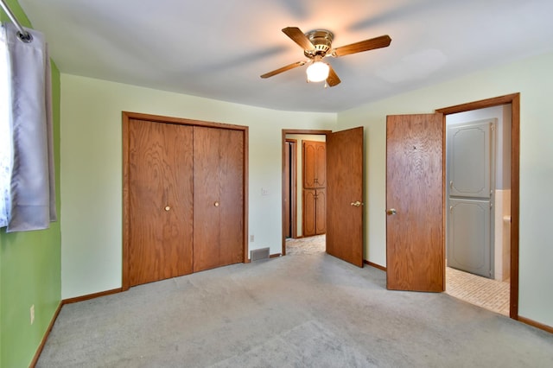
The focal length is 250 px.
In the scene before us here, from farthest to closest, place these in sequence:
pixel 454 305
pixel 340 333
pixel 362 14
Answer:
pixel 454 305
pixel 340 333
pixel 362 14

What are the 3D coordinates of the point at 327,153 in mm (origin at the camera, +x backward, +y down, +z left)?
(-4090, -494, -829)

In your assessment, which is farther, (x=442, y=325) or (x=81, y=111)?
(x=81, y=111)

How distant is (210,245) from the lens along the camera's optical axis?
349cm

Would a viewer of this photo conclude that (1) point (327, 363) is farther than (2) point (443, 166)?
No

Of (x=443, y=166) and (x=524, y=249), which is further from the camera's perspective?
(x=443, y=166)

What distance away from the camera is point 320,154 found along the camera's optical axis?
5477 mm

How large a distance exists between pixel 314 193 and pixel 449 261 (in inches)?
102

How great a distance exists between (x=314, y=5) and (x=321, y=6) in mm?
48

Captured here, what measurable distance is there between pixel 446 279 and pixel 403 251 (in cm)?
92

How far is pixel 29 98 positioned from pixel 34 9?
701 mm

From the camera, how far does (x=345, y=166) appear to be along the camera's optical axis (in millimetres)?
3793

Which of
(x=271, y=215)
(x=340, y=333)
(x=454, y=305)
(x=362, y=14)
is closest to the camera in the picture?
(x=362, y=14)

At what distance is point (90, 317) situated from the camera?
2301mm

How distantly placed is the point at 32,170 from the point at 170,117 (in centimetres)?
189

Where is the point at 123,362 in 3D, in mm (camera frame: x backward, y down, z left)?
(-1752, 1232, 1053)

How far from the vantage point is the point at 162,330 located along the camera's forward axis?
211 cm

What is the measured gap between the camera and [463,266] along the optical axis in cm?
347

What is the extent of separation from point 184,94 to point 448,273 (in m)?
4.17

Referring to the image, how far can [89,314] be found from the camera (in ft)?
7.68

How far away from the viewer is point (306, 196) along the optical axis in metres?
5.32

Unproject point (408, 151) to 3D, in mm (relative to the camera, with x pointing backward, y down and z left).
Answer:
(-2832, -362, -1471)

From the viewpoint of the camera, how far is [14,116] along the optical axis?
4.25 ft
